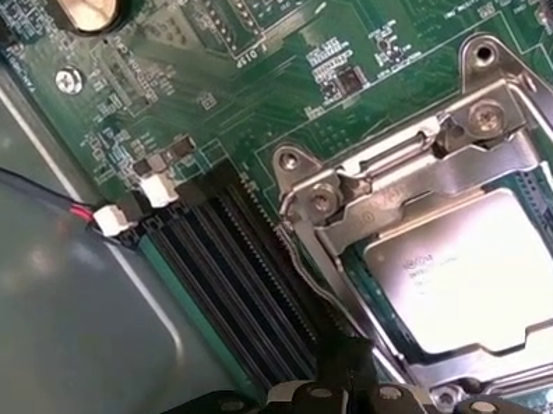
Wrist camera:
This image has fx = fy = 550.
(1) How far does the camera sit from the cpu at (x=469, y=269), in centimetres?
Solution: 13.9
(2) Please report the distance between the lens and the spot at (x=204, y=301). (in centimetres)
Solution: 17.7
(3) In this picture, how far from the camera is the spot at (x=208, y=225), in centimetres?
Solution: 16.4
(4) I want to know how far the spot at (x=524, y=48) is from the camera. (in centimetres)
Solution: 12.2
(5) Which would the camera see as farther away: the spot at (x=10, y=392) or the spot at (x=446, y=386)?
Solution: spot at (x=446, y=386)
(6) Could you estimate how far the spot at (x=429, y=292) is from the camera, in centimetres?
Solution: 14.5
